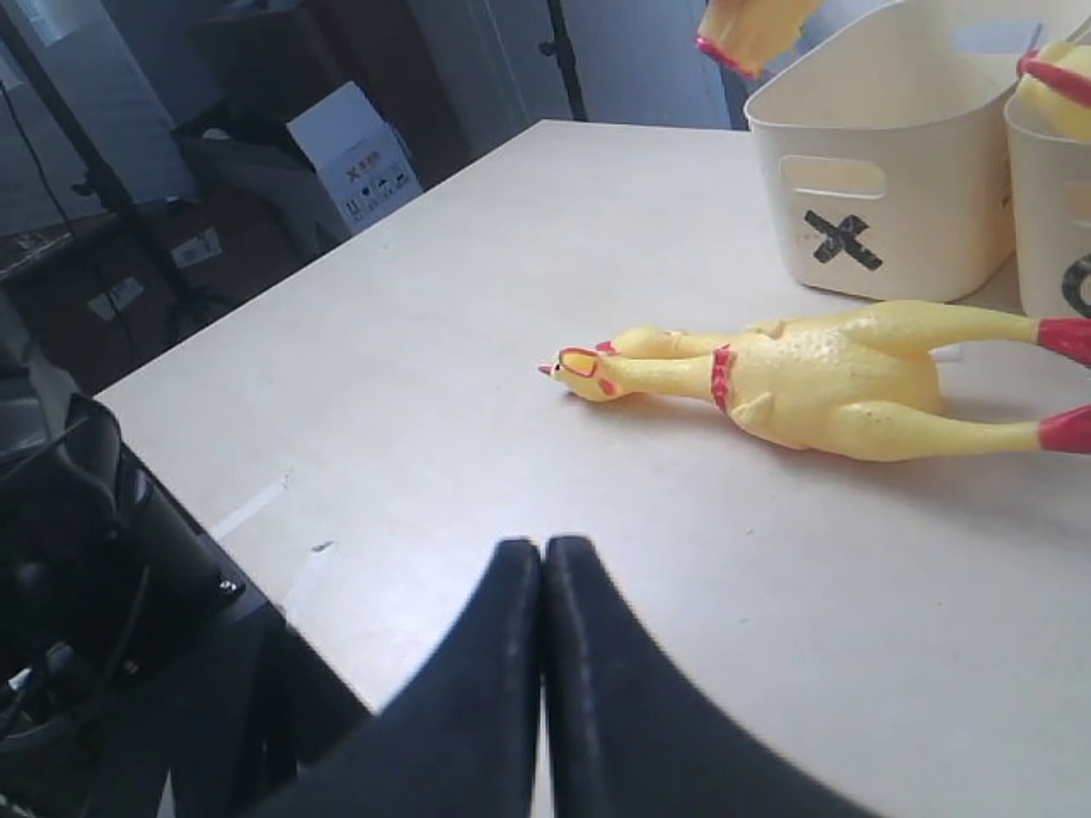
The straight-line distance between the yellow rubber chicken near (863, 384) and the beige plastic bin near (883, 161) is 6.5 in.
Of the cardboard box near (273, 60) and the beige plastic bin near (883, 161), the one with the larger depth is the cardboard box.
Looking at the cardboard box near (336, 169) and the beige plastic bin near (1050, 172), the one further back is the cardboard box.
